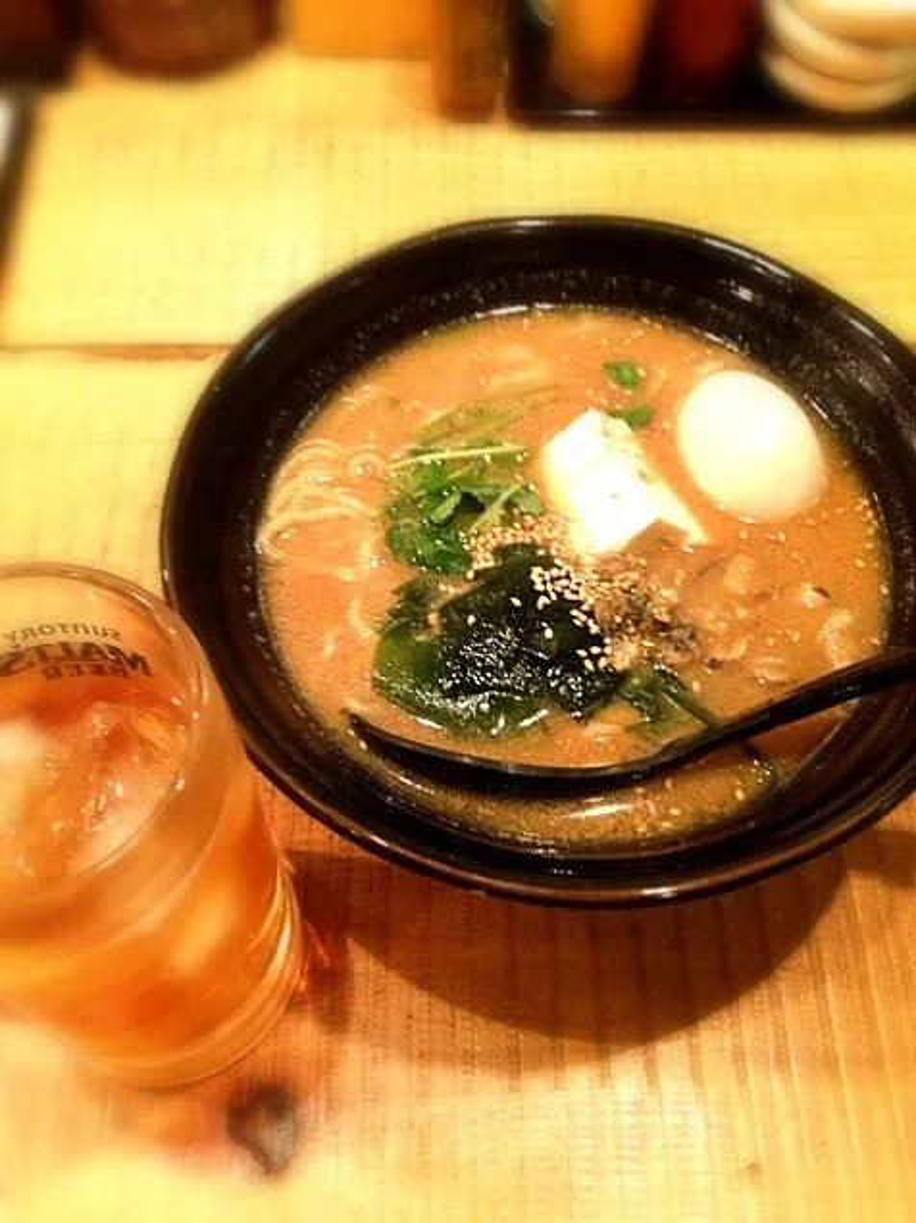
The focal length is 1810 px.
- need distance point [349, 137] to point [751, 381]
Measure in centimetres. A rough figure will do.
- Around 20 centimetres.
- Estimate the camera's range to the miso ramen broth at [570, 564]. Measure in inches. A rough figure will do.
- Around 21 inches.
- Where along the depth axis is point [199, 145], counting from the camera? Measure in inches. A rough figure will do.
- Around 26 inches.
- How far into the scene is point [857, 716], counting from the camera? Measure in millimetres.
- Around 483 millimetres.
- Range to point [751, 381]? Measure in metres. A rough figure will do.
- Around 0.55 metres.
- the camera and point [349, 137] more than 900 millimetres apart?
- No.
